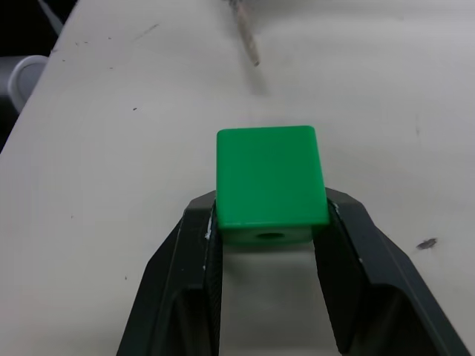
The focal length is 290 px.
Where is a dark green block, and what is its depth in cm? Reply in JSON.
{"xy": [270, 183], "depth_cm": 7.5}
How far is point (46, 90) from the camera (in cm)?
13.4
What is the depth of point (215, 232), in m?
0.07
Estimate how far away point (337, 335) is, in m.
0.07
